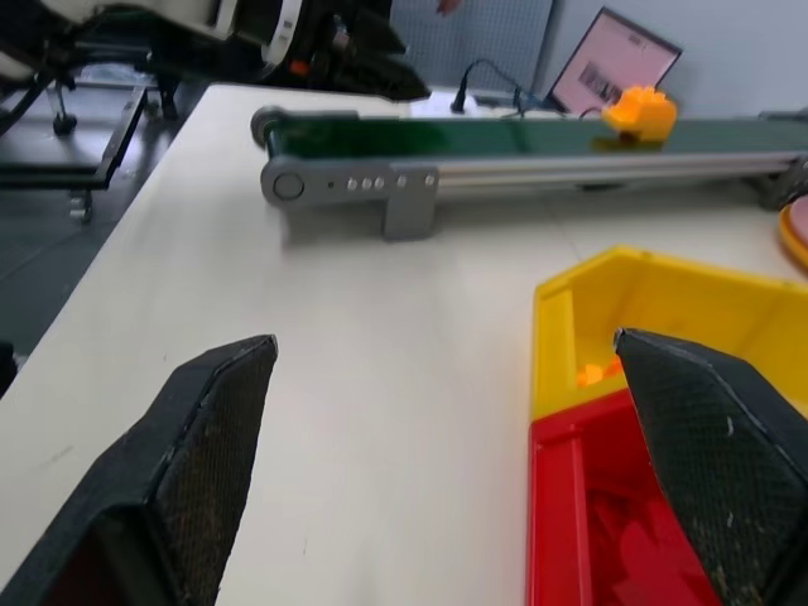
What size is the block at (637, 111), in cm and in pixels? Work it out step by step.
Actual size ~ 6.6 cm
Edges: (621, 92), (664, 141)
Size in pixels = sqrt((664 - 621)**2 + (141 - 92)**2) = 65 px
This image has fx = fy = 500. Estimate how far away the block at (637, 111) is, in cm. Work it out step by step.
Distance = focal length * actual size / size in pixels = 500 * 6.6 / 65 = 50.8 cm
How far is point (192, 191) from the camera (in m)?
0.453
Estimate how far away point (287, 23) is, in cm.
31.1
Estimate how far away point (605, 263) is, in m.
0.306
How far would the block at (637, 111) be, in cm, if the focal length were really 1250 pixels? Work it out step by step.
Distance = focal length * actual size / size in pixels = 1250 * 6.6 / 65 = 126.9 cm
